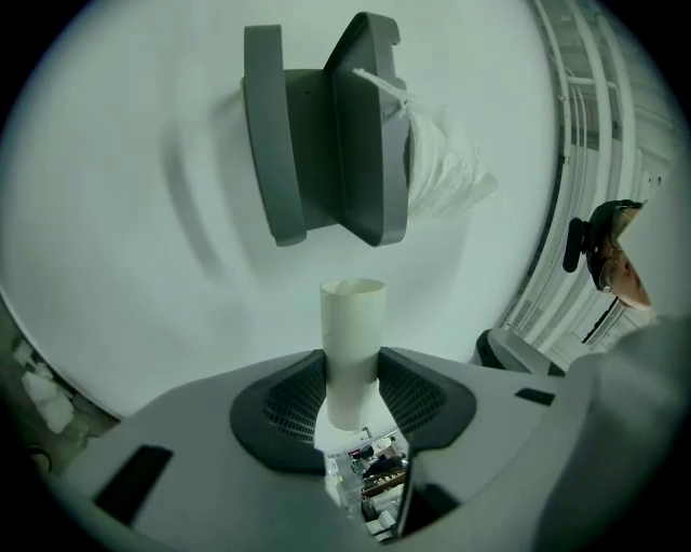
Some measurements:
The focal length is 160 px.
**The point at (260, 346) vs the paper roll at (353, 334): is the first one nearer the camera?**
No

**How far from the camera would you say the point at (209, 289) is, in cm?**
15.9 cm

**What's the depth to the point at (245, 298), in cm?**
18.3 cm

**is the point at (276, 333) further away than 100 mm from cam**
Yes

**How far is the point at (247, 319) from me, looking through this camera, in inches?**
7.8 in

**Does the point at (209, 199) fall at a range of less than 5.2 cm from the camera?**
No

